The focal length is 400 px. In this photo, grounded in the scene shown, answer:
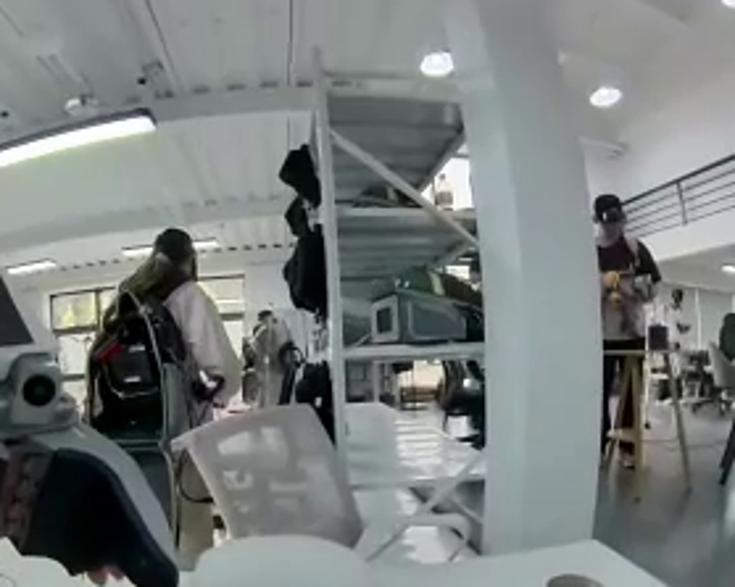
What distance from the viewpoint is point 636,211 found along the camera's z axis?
19.895ft

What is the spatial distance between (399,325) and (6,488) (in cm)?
110.8

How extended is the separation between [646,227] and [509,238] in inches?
248.32

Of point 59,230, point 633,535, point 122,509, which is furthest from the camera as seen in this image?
point 59,230

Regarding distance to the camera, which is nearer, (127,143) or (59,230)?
(127,143)

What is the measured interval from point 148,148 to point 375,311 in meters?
2.830

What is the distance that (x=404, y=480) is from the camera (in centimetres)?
111.8

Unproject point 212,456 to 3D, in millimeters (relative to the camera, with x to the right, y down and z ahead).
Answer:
(-261, 269, 593)

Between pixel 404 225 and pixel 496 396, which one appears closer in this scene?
pixel 496 396

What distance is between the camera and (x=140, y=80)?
7.478 feet

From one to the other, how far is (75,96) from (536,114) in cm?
272.0

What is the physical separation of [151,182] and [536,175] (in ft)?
12.141

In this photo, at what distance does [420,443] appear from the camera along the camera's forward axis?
1.624 meters

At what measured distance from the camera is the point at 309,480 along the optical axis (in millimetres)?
790

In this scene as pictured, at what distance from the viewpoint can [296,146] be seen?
3.464 m

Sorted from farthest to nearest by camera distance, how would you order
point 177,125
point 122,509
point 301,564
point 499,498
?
1. point 177,125
2. point 499,498
3. point 122,509
4. point 301,564

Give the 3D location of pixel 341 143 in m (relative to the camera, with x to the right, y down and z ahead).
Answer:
(-0.072, -0.456, 1.228)

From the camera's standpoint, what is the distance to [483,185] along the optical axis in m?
1.174

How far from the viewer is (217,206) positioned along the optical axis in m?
4.292

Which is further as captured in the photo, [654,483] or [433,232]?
[654,483]

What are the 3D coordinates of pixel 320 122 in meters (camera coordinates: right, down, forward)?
(-0.130, -0.517, 1.205)

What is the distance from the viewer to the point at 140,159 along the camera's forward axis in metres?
3.196

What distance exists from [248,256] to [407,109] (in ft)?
13.336
